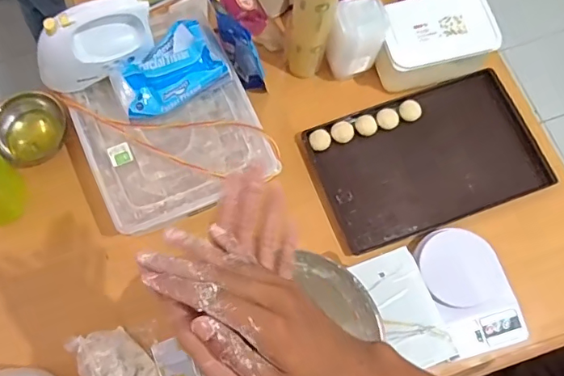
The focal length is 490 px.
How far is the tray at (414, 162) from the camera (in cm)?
84.3
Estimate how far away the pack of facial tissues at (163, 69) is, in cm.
79.5
